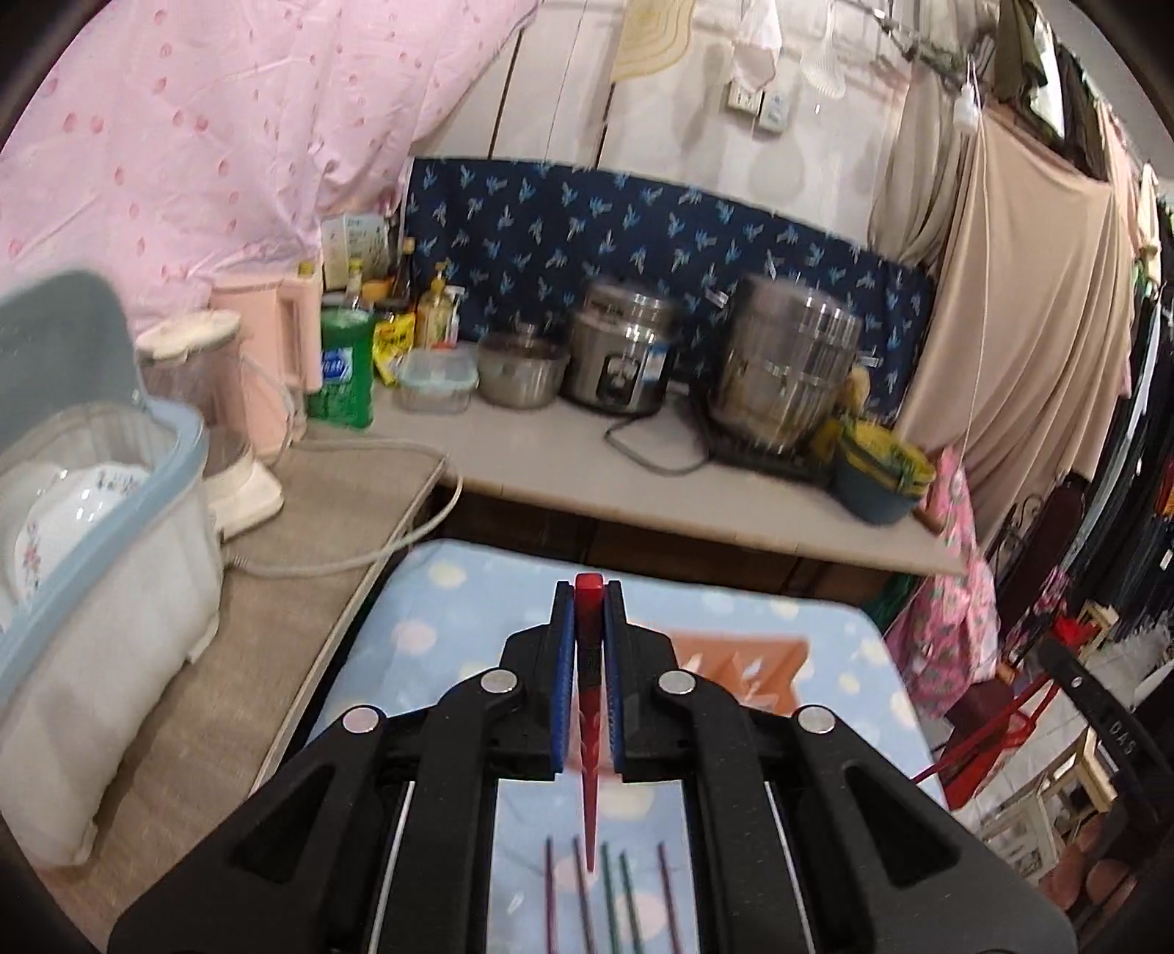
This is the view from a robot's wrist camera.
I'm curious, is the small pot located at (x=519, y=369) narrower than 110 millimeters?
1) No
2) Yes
1) No
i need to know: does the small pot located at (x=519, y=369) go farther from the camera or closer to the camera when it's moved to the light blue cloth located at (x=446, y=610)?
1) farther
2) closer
2) closer
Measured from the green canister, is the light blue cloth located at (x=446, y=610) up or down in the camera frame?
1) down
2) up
1) down
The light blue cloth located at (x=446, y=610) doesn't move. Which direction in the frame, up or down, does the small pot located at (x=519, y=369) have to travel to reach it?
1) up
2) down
2) down
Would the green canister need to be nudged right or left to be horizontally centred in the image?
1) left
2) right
2) right
